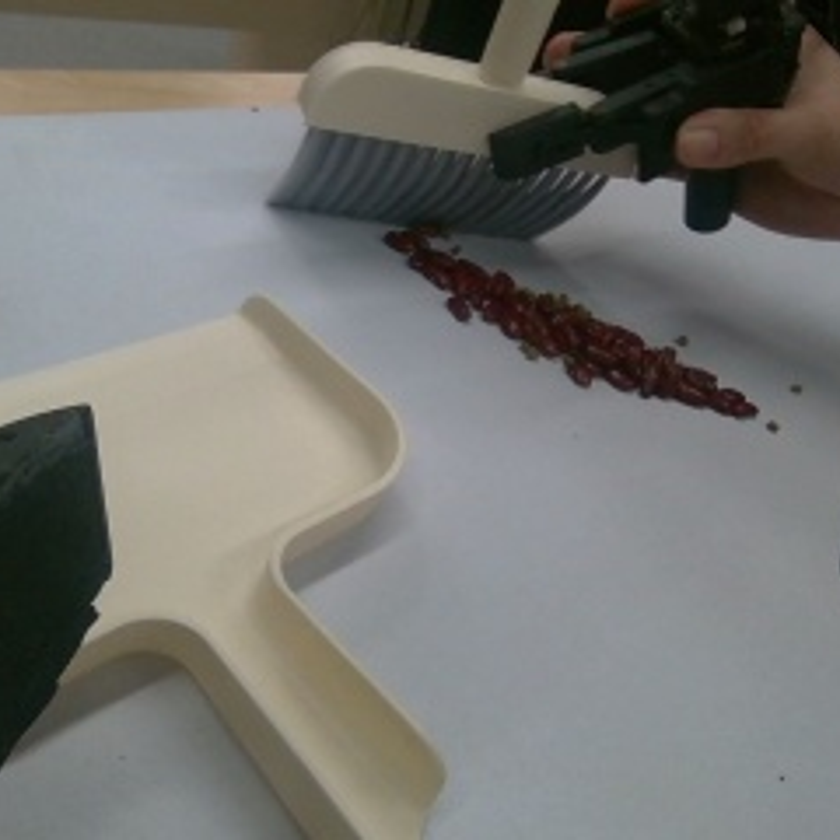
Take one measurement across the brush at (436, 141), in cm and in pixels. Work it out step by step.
Actual size ≈ 14.8 cm
Opposite edges: (281, 184), (601, 97)
Size in pixels = √((601 − 281)² + (184 − 97)²) = 332 px
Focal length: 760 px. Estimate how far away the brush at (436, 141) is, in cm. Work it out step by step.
Distance from the camera = focal length × actual size / size in pixels = 760 × 14.8 / 332 = 33.9 cm
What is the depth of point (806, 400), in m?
0.373
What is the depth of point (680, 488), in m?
0.293
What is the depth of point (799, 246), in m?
0.552
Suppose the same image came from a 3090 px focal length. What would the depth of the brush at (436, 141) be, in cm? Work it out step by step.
Distance from the camera = focal length × actual size / size in pixels = 3090 × 14.8 / 332 = 137.7 cm
